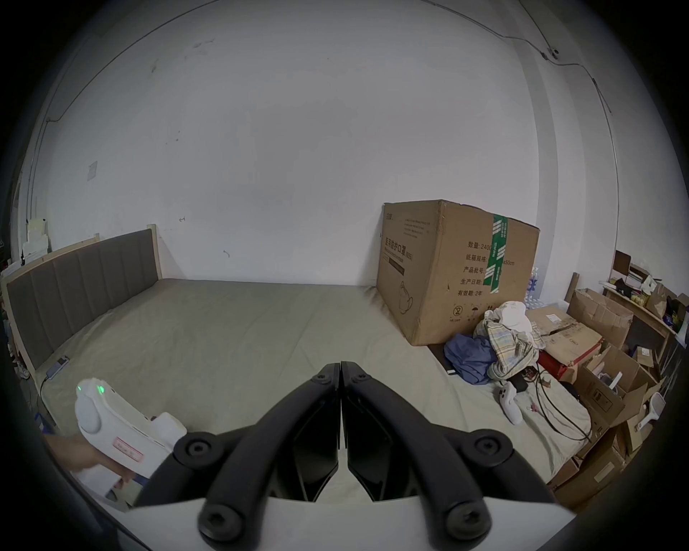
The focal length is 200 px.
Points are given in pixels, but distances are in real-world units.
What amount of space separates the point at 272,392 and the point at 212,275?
1008 millimetres

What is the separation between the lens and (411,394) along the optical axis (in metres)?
0.458

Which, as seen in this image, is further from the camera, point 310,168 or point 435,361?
point 310,168

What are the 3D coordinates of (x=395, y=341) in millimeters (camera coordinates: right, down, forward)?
(184, 234, 694)

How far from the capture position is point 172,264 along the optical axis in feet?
3.530

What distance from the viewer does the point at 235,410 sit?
35.8 cm

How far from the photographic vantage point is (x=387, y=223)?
104.4 centimetres

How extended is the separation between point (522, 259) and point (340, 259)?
0.937m

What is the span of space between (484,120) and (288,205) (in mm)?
1493

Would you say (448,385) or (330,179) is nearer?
(448,385)

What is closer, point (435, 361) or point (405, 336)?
point (435, 361)

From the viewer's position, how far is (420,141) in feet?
3.261

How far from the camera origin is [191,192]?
3.144 ft

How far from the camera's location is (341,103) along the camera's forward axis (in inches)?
35.07

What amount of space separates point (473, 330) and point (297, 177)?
1129mm

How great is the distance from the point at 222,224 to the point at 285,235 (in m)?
0.403

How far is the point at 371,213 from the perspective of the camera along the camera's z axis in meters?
1.123

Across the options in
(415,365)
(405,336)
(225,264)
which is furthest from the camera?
(225,264)

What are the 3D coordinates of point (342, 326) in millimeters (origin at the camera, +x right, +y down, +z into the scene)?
(-8, 194, 773)

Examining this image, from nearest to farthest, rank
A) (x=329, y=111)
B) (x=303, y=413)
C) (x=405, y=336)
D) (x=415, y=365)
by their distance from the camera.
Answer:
1. (x=303, y=413)
2. (x=415, y=365)
3. (x=405, y=336)
4. (x=329, y=111)

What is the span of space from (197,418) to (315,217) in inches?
40.98

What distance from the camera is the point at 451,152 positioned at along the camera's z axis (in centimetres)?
102.0

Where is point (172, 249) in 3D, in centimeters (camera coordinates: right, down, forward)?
(-115.9, -18.0, 104.6)
